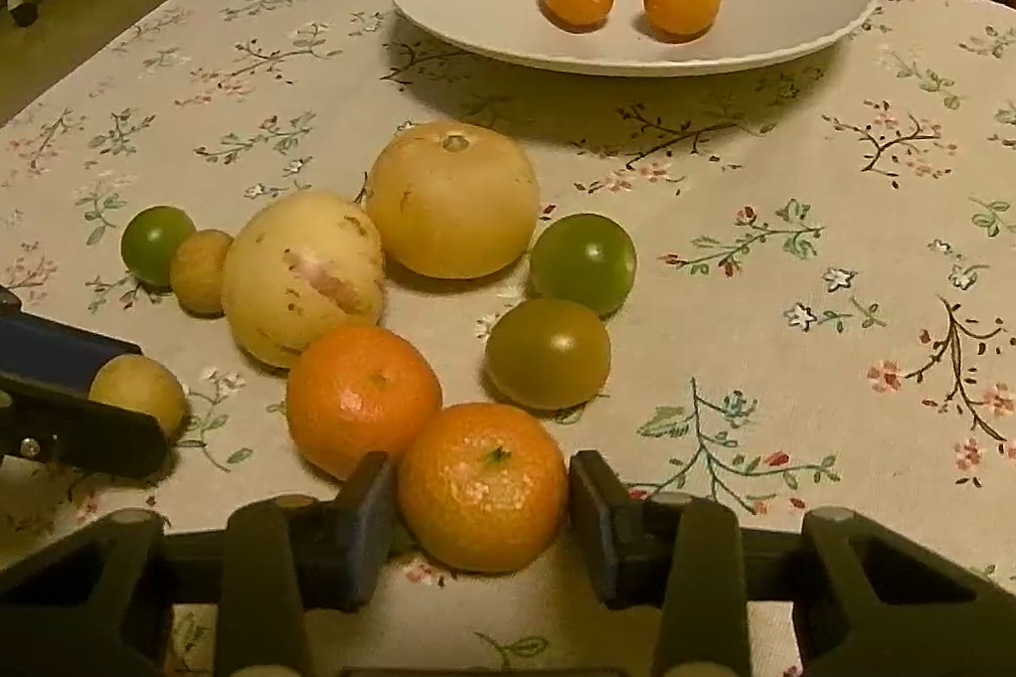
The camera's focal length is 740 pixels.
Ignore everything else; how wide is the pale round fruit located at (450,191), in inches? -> 2.0 inches
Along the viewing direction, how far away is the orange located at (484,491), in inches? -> 5.7 inches
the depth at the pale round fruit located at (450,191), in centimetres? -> 20.3 centimetres
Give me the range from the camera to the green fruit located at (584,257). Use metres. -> 0.202 metres
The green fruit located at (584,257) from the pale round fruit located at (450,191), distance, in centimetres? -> 4.1 centimetres
